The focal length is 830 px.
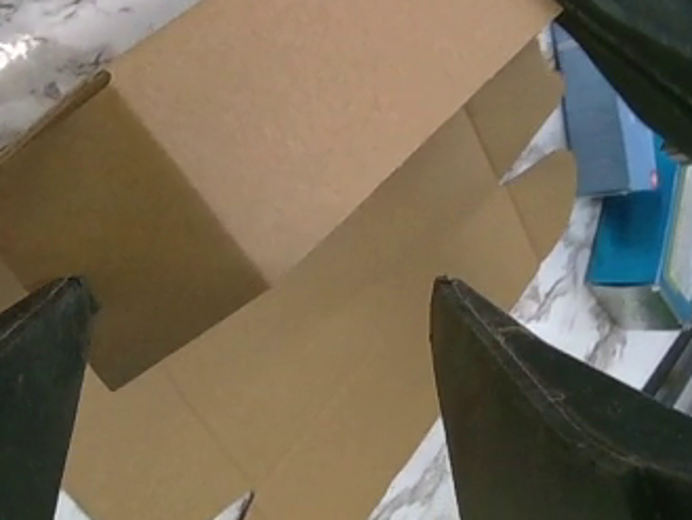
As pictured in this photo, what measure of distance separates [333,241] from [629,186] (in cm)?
21.4

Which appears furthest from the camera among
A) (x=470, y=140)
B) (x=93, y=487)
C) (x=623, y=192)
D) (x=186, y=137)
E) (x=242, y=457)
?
(x=623, y=192)

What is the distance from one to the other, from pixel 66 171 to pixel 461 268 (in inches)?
9.53

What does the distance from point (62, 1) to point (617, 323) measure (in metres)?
0.371

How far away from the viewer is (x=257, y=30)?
0.155 metres

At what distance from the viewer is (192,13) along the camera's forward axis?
149 millimetres

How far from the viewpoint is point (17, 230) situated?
16.1cm

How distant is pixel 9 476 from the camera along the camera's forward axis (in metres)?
0.109

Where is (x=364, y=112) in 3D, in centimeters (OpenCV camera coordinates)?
(0.4, -2.9, 16.3)

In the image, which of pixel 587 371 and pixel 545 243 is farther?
pixel 545 243

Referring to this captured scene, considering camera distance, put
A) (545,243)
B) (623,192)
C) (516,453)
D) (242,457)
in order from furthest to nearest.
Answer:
(623,192)
(545,243)
(242,457)
(516,453)

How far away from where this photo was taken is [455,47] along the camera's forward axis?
0.585ft

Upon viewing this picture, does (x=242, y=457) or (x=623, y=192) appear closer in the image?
(x=242, y=457)

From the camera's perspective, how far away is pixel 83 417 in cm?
23.7

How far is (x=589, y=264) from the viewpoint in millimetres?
477

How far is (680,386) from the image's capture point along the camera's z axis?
563 millimetres

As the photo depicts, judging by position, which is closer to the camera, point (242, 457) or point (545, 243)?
point (242, 457)

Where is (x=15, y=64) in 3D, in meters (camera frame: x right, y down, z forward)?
(-0.095, -0.056, 0.228)

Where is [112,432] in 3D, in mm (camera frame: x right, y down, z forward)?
(-69, 51, 244)

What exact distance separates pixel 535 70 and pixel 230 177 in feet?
1.028

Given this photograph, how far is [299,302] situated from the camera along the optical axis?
0.985ft

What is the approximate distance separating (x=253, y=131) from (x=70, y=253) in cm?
4.4
